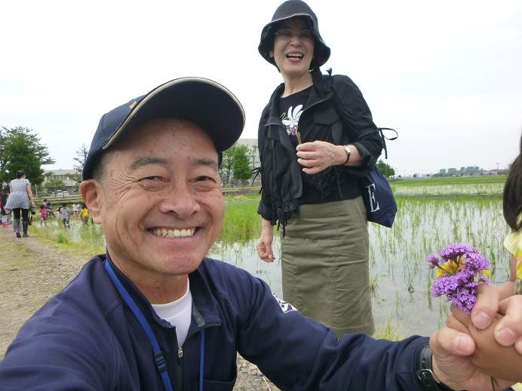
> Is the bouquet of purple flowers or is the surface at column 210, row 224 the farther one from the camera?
surface at column 210, row 224
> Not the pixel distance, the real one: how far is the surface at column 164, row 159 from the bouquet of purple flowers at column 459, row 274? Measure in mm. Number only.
498
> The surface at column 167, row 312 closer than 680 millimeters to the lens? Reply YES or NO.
NO.
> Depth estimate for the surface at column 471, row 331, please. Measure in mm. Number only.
695
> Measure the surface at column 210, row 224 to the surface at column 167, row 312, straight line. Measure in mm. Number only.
174
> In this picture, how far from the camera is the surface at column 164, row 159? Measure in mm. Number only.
837
